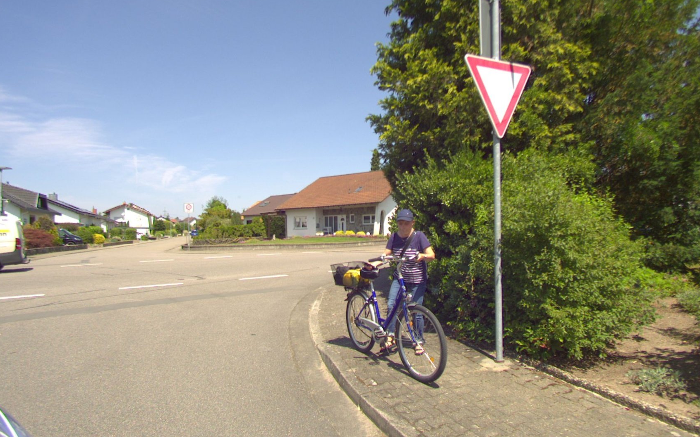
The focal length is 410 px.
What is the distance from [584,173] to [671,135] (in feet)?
5.25

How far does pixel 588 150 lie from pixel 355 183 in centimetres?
3978

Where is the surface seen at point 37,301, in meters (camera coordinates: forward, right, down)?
(8.35, -6.50, 1.68)

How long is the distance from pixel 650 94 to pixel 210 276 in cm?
1111

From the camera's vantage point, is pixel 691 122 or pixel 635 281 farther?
pixel 691 122

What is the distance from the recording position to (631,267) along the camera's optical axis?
3.84 meters

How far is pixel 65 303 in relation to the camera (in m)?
8.06

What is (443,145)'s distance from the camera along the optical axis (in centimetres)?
693

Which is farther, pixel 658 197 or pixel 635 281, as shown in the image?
pixel 658 197

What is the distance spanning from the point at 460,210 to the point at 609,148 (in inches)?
153

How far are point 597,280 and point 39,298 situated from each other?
1018 cm

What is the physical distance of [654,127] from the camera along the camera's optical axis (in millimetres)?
6664

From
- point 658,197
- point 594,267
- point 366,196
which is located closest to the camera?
point 594,267

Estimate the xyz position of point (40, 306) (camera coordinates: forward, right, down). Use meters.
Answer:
(7.72, -5.94, 1.64)

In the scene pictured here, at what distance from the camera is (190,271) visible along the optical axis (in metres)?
13.8

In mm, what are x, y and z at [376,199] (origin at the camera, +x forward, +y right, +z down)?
(39226, 2466, -1780)

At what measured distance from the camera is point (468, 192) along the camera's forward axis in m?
5.42

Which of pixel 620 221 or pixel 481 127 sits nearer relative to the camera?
pixel 620 221

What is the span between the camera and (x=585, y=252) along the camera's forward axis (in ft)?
12.3

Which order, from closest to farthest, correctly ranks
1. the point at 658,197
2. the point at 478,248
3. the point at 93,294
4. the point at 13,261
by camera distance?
1. the point at 478,248
2. the point at 658,197
3. the point at 93,294
4. the point at 13,261

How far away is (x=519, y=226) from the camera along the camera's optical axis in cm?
429

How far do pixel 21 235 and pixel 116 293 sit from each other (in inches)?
314

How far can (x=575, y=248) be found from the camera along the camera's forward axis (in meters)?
3.89
